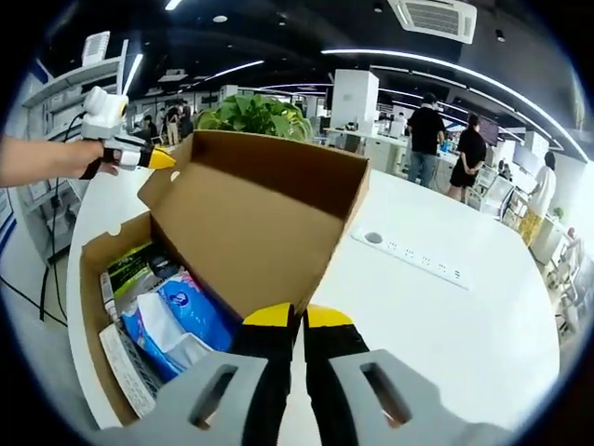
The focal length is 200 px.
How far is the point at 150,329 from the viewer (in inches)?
4.51

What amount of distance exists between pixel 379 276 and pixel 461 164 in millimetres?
2315

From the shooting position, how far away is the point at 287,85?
5.185 meters

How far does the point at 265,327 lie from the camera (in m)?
0.086

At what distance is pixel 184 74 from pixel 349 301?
22.821 feet

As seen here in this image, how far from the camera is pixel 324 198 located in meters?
0.185

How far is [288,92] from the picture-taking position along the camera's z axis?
5.407 metres

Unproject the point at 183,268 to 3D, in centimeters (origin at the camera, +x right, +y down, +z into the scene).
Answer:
(-13.5, 5.5, 20.2)

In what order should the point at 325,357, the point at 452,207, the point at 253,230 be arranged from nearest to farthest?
the point at 325,357 < the point at 253,230 < the point at 452,207

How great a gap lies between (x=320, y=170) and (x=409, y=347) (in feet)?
0.823

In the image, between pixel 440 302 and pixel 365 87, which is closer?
pixel 440 302

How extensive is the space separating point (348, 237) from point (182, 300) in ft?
1.084

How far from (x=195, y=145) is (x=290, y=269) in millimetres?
271

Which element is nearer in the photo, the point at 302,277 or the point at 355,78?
the point at 302,277

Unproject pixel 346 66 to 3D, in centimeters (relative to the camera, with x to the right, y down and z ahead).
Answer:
(135.8, -424.1, 394.6)

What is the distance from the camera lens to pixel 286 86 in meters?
5.264

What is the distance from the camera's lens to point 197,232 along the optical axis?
8.09 inches

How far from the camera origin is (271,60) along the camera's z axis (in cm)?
392.4

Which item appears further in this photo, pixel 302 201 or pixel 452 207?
pixel 452 207

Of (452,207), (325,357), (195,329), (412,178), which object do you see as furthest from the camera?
(412,178)

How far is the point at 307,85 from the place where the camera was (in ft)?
16.666

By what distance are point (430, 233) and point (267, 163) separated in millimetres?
455

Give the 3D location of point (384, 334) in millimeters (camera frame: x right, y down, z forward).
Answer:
(116, 150, 213)
